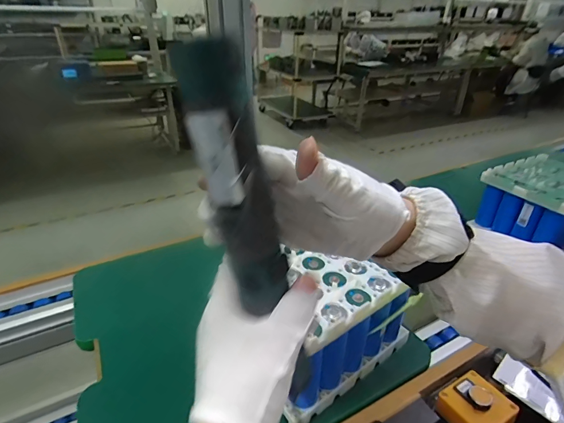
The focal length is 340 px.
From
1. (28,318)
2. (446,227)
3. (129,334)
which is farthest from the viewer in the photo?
(28,318)

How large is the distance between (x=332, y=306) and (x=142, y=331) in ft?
1.17

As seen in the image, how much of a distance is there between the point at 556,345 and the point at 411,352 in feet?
0.93

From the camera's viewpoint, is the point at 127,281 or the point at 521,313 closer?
the point at 521,313

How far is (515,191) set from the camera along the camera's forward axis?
27.54 inches

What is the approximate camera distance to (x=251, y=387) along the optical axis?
0.20 meters

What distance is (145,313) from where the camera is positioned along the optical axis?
0.62m

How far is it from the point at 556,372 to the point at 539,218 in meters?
0.50

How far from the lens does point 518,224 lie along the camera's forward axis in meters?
0.72

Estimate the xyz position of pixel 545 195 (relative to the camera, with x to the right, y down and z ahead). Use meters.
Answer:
(0.520, -0.031, 0.670)

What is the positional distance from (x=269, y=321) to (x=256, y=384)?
3.7 centimetres

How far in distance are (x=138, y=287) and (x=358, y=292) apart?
0.45m

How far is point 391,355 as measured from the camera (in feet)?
1.77

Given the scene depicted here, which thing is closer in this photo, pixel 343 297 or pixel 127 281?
pixel 343 297

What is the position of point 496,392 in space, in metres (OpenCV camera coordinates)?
(0.302, 0.255, 0.478)

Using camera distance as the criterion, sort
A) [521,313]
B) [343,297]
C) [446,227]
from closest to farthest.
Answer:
[446,227] → [521,313] → [343,297]

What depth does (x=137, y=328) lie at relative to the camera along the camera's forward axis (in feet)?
1.93

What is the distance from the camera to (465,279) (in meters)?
0.28

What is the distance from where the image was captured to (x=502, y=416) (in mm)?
452

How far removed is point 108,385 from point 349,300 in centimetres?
36.4

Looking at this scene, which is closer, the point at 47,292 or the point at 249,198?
the point at 249,198

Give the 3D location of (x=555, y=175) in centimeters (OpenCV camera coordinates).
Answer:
(59.9, -8.0, 74.5)

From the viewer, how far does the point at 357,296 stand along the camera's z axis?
43.7cm
